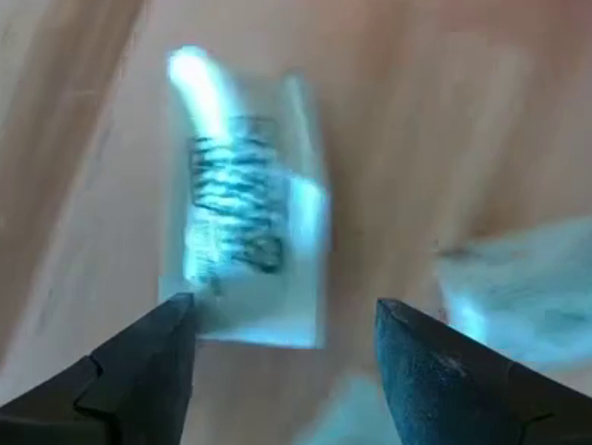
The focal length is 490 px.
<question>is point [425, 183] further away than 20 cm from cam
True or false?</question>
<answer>False.</answer>
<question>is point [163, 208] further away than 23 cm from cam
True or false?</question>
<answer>False.</answer>
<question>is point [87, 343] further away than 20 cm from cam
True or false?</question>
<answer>False.</answer>
